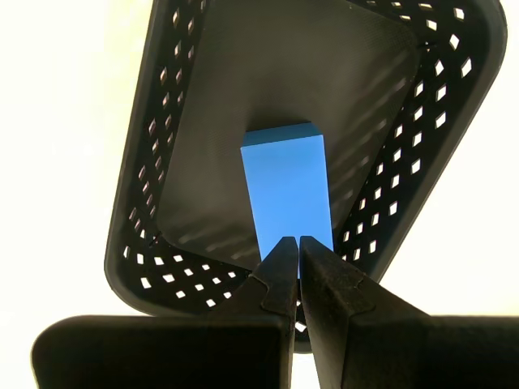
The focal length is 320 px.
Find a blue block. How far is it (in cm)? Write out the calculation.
Position in the image: (284, 158)
Endpoints: (250, 196), (327, 185)
Span in the image = √((327 − 250)² + (196 − 185)²) = 78 px
Real span ≈ 3.8 cm
Depth = focal length × real span ÷ span in the image = 320 × 3.8 ÷ 78 = 15.6 cm
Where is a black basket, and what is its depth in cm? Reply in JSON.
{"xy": [411, 66], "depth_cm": 17.8}
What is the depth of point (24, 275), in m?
0.227
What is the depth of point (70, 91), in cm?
18.5
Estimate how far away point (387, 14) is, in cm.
16.6
